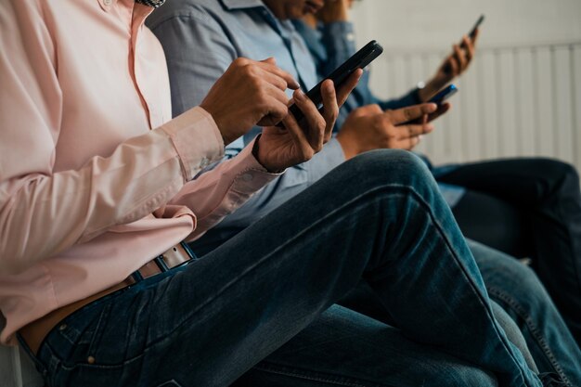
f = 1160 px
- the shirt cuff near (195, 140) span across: 0.08 metres
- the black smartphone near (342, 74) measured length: 0.15 metres
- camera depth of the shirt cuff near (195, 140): 1.45 metres
